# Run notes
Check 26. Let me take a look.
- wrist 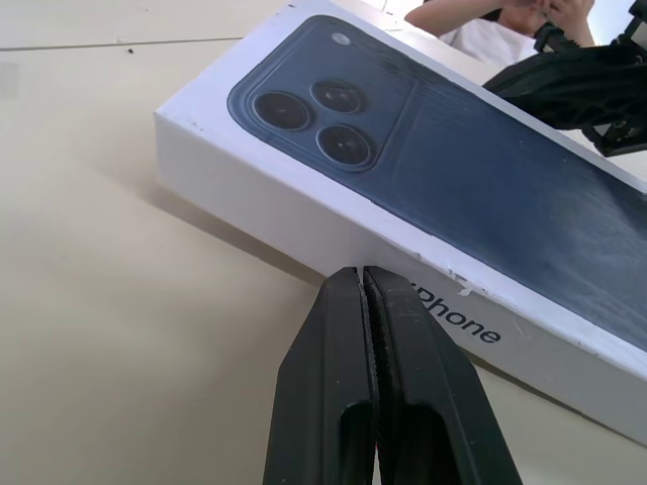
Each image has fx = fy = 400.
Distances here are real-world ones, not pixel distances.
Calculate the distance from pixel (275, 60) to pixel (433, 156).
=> 5.5 centimetres
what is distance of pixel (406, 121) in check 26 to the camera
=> 12.4 centimetres
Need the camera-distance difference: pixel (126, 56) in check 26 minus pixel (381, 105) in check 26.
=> 5.4 centimetres
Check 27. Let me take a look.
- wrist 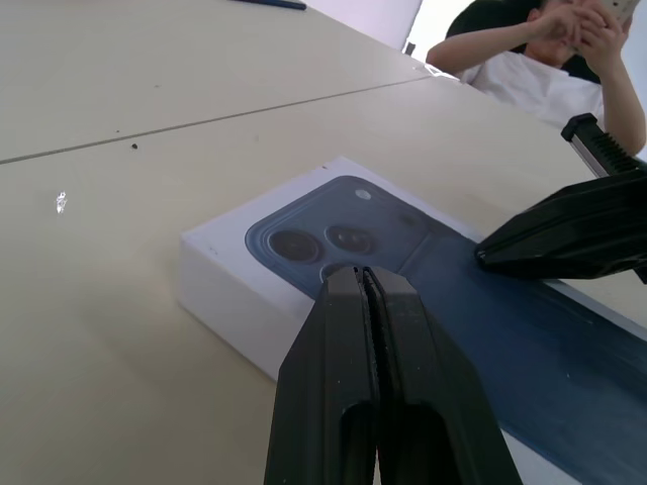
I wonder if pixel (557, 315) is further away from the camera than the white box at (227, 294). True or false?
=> true
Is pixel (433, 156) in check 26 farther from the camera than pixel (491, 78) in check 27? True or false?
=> false
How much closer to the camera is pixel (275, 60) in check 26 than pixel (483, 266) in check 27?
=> 3.1 centimetres
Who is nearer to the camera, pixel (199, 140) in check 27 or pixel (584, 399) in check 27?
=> pixel (584, 399) in check 27
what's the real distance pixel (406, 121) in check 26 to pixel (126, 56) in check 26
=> 13.6 centimetres
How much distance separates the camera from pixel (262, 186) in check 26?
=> 9.3 centimetres
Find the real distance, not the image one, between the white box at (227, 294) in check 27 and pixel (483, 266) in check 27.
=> 9.3 centimetres
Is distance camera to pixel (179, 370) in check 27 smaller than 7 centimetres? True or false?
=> false
